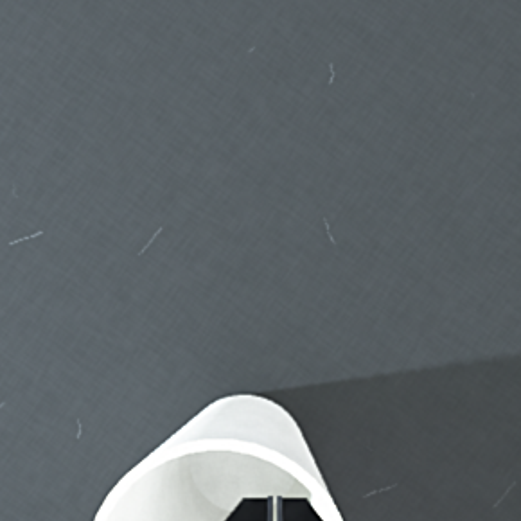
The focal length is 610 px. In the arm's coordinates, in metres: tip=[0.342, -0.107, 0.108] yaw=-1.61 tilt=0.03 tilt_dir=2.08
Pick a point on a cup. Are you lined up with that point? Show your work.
Cup: pixel (198, 498)
Where the gripper would land: (278, 456)
Offset right in the picture ≈ -0.041 m
Offset up in the picture ≈ -0.057 m
Picture right, in the arm's axes = (cos(yaw), sin(yaw)) = (cos(-1.61), sin(-1.61)) = (-0.039, -0.999)
Picture up, in the arm's axes = (-sin(yaw), cos(yaw)) = (0.999, -0.039)
Move = offset right × picture right + offset up × picture up = -0.041 × (-0.039, -0.999) + (-0.057) × (0.999, -0.039) = (-0.055, 0.043) m
Target = tip + move = (0.342, -0.107) + (-0.055, 0.043) = (0.287, -0.064) m
Distance to move = √((-0.055)² + 0.043²) = 0.070 m
Lined up (within 0.02 m)? 0.070 ≥ 0.02, so no
